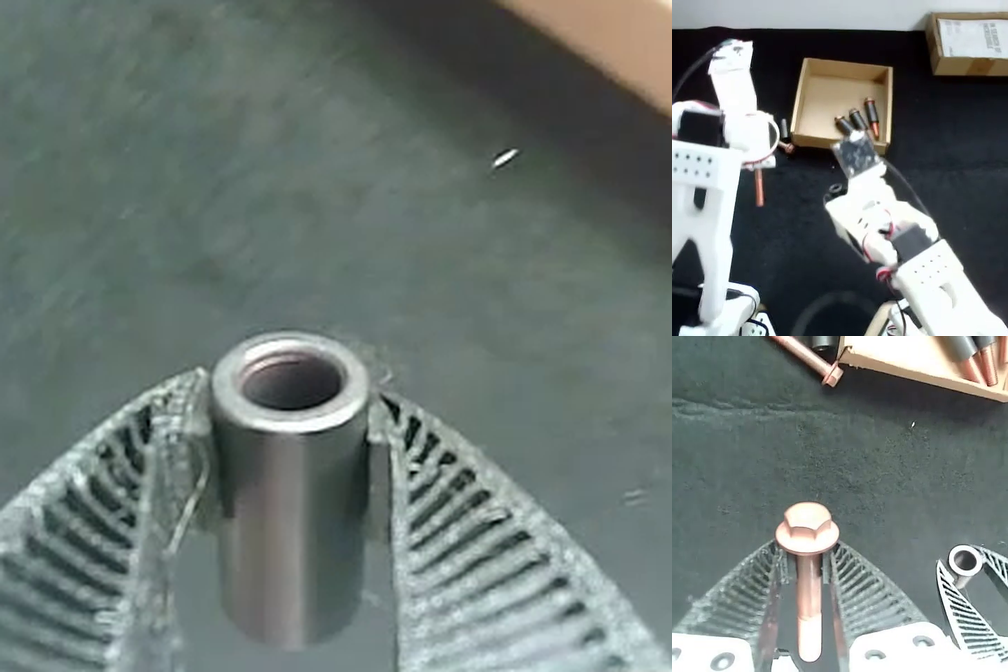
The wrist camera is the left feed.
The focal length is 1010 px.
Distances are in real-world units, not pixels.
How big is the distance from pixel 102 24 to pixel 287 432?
18.3cm

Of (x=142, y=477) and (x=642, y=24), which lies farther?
(x=642, y=24)

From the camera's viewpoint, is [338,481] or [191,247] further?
[191,247]

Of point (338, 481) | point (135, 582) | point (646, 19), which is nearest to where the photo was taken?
point (135, 582)

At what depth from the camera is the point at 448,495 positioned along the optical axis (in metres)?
0.11

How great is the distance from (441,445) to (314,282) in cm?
12.8

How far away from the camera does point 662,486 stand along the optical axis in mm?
230

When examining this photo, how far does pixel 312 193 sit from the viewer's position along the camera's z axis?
0.818ft

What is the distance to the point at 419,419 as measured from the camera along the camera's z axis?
125 millimetres

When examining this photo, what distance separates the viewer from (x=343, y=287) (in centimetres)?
24.3

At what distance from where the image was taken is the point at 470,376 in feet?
0.78

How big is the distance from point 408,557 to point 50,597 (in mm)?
34

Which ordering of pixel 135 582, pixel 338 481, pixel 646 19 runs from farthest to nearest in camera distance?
pixel 646 19 → pixel 338 481 → pixel 135 582

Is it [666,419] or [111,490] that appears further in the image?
[666,419]

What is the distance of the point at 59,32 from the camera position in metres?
0.26

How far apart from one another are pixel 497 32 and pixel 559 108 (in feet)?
0.09

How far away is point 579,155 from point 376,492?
15.2 cm

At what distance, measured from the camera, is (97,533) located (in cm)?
10.2

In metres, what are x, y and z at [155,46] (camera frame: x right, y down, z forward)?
(-0.048, -0.076, 0.261)

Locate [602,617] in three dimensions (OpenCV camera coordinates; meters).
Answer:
(0.023, 0.025, 0.093)

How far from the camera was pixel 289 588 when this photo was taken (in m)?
0.13

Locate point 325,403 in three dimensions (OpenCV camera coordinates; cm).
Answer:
(-0.1, 0.9, 13.2)

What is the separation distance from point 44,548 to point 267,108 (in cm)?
17.6
